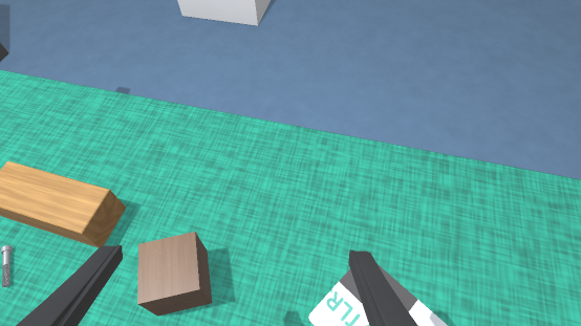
You point straight at the block located at (173, 275) after moving 2 inches to the left and 2 inches down.
I need to move sideways to line up with the bolt located at (5, 266), and the move is 6 inches to the left.
The gripper's vertical error to the bolt located at (5, 266), expressed in its own frame, is 3 inches down.
